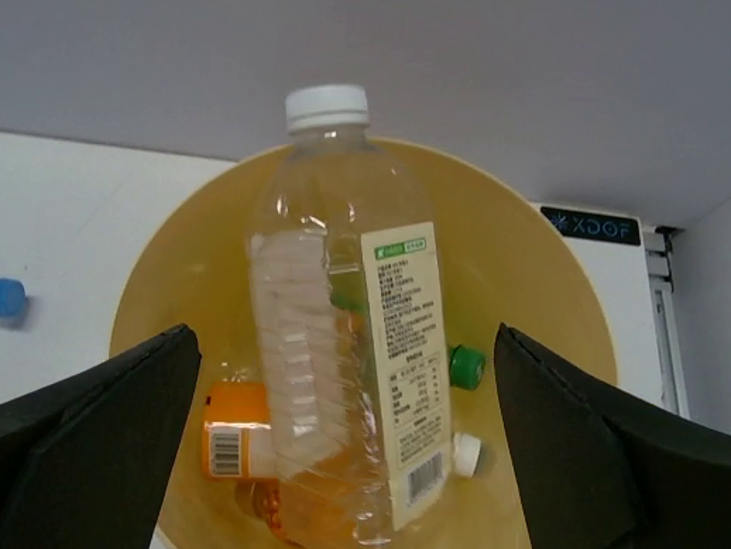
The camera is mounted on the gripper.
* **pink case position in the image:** No pink case visible
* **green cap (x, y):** (467, 364)
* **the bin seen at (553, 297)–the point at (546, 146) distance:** 24.6 cm
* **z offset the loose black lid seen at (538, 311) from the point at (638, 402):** Not in this picture
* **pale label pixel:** (319, 297)
